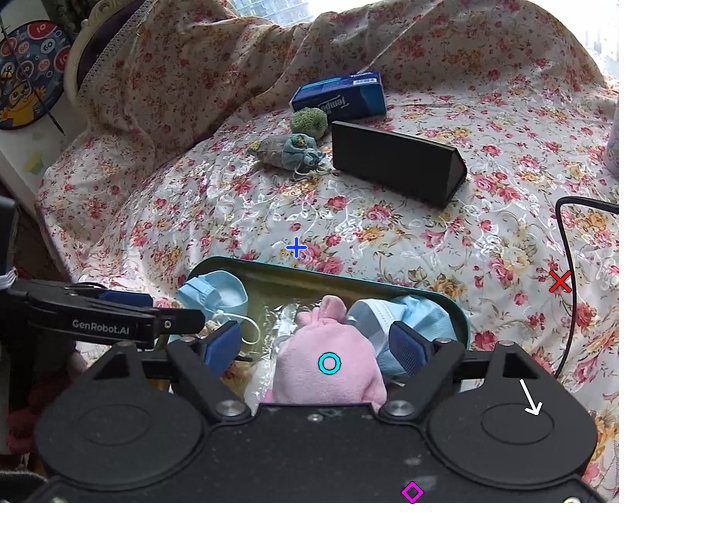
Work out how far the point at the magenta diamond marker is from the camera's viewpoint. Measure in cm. 3.4 cm
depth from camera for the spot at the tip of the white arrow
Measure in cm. 4.5 cm
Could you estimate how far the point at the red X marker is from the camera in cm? 20.0 cm
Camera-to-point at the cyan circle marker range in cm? 17.4 cm
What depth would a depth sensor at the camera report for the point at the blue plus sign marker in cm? 32.7 cm
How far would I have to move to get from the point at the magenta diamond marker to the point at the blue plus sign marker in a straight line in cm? 30.0 cm
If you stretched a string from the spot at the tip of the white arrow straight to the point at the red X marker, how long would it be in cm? 23.8 cm
